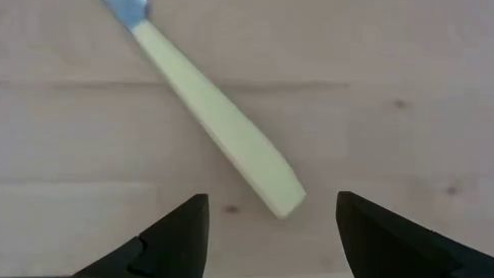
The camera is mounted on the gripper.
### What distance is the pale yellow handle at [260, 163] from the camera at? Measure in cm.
14.6 centimeters

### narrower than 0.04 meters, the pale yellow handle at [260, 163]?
Yes

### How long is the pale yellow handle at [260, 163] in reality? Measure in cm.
11.0 centimeters

